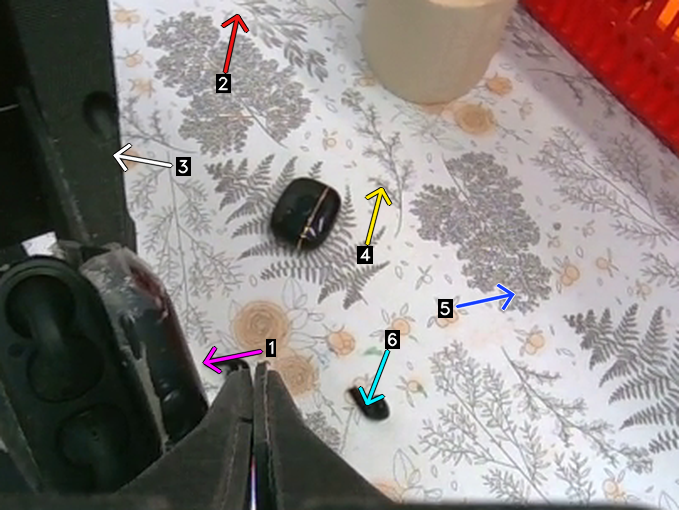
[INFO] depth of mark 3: 14.9 cm
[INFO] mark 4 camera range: 51.4 cm
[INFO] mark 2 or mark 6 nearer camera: mark 6
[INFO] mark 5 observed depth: 49.0 cm
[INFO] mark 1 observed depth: 44.7 cm
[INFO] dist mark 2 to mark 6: 34.2 cm
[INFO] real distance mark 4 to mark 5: 12.4 cm
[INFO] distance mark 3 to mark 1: 31.6 cm
